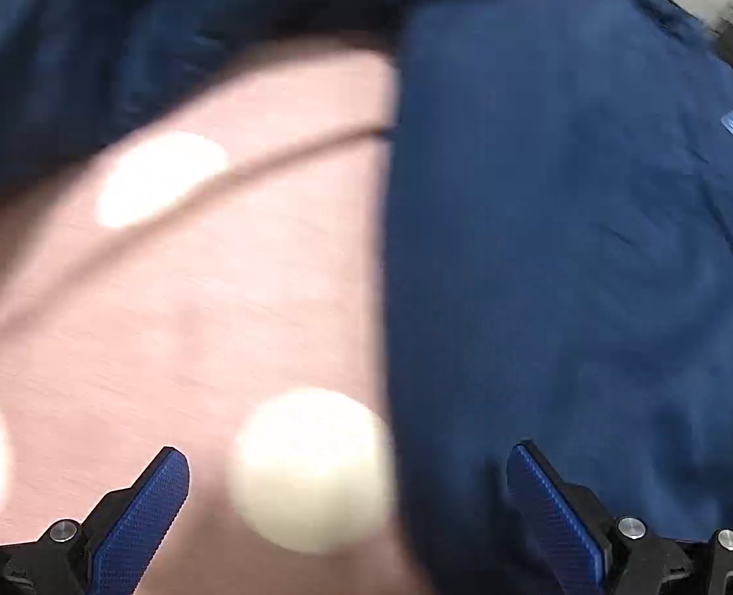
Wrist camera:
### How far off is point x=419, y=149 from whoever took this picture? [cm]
16.4 cm

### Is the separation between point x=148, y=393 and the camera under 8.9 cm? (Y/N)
N

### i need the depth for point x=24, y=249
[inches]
6.2 in

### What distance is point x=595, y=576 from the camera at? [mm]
53 mm

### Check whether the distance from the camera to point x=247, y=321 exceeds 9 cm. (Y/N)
Y

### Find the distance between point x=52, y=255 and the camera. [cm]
15.7 cm

